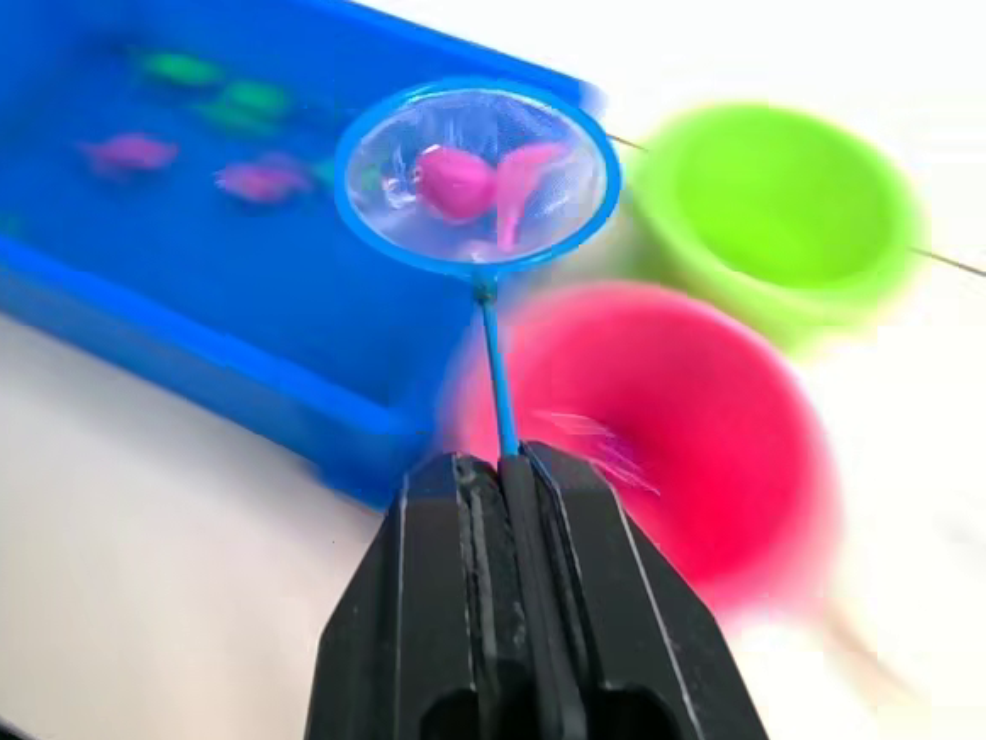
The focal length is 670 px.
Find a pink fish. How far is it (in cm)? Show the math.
Pixel: (128, 153)
Edges: (90, 162), (175, 145)
Apparent size = √((175 - 90)² + (162 - 145)²) = 87 px
Actual size ≈ 4.2 cm
Distance = focal length × actual size / apparent size = 670 × 4.2 / 87 = 32.3 cm
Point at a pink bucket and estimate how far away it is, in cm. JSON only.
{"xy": [701, 399], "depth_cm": 23.3}
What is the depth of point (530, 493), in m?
0.077
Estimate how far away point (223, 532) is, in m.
0.255
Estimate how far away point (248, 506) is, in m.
0.260
